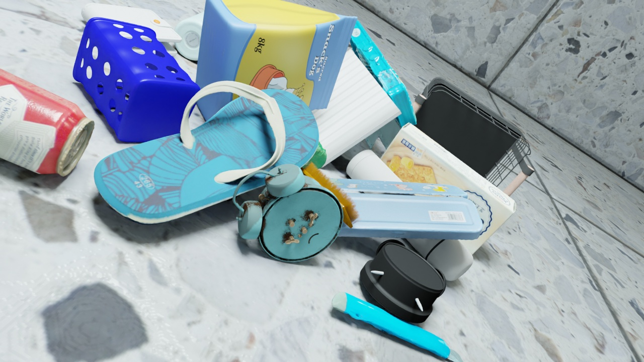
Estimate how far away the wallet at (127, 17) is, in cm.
68.4
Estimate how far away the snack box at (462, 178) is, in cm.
72.9
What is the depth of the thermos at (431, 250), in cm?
65.9
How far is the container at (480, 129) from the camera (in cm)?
86.7
